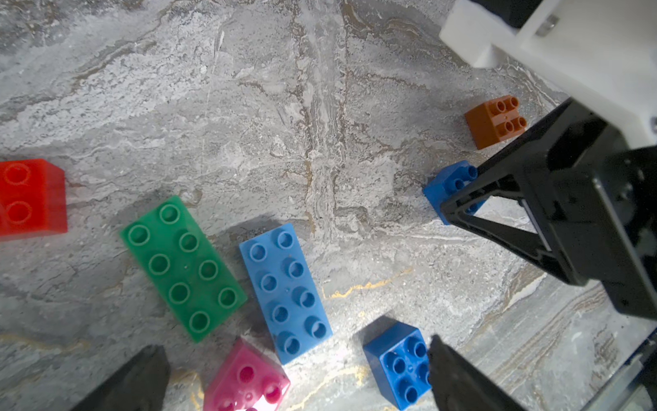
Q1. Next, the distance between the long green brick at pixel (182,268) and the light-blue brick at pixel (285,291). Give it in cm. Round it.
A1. About 5 centimetres

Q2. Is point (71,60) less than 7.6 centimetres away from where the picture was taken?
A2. No

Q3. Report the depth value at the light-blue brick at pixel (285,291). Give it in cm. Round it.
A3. About 15 centimetres

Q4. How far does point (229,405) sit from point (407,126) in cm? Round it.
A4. About 20 centimetres

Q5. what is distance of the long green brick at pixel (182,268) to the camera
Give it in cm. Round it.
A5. About 13 centimetres

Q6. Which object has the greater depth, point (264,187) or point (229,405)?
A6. Point (264,187)

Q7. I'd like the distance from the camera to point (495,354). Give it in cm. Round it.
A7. About 22 centimetres

